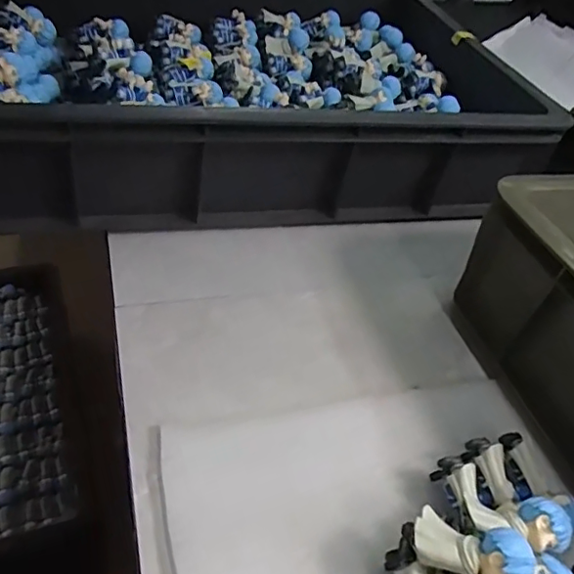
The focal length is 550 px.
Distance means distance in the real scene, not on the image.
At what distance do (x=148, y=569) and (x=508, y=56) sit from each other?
92.8 cm

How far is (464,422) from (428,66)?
474mm

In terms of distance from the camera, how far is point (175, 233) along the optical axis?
1.643 feet

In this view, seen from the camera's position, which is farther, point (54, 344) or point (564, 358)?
point (54, 344)

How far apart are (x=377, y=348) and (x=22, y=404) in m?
0.767

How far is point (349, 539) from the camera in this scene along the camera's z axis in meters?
0.335

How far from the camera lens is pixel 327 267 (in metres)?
0.499

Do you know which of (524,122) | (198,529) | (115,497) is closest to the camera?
(198,529)

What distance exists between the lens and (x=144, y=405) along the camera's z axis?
368 mm

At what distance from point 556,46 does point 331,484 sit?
2.803 feet

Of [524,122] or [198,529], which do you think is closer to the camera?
[198,529]

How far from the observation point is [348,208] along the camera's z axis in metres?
0.535

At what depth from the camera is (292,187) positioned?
499 millimetres

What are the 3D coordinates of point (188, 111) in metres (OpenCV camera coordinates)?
(-0.075, -0.133, 0.406)

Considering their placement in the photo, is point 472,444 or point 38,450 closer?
point 472,444

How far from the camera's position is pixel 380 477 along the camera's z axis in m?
0.364

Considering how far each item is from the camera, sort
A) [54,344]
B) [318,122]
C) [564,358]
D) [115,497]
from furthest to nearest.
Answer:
1. [54,344]
2. [115,497]
3. [318,122]
4. [564,358]

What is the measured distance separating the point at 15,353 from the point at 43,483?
28.0 centimetres

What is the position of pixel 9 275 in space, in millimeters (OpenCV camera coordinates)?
(-575, -25, 1102)

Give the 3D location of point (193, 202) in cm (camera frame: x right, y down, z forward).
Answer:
(-8.5, -7.6, 48.5)

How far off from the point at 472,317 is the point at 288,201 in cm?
19.2

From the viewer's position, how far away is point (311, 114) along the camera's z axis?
440 mm

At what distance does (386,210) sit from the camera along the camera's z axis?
553 mm
